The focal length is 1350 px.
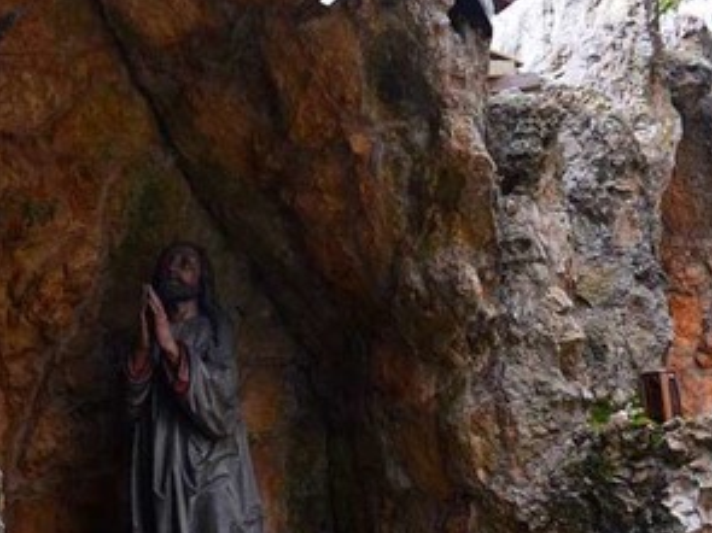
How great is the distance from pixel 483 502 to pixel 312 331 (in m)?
1.48

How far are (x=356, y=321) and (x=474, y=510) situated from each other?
126 centimetres

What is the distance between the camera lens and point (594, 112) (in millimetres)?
9282

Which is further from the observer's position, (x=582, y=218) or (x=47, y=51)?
(x=582, y=218)

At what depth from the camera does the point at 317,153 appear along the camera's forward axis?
7.25 meters

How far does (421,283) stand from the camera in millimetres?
7241

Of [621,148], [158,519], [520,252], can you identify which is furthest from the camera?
[621,148]

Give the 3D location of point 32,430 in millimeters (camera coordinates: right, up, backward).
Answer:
(-1686, -860, -7142)

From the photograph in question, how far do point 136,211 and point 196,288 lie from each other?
76 centimetres

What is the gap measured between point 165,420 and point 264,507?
3.43ft

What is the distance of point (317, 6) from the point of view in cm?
702

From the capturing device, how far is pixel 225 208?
7.75 m

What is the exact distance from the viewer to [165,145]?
767cm

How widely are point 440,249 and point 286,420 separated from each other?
151cm

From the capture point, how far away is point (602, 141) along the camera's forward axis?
29.7ft

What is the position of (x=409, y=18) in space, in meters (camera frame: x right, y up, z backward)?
(0.27, 1.26, -6.99)

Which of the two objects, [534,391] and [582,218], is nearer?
[534,391]

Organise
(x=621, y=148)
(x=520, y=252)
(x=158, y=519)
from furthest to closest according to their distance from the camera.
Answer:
(x=621, y=148)
(x=520, y=252)
(x=158, y=519)

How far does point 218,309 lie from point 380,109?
1.34 metres

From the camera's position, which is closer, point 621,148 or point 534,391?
point 534,391

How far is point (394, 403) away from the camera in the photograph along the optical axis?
25.0ft

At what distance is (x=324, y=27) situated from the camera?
704cm

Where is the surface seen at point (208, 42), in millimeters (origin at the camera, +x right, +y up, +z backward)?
(-773, 1182, -7313)
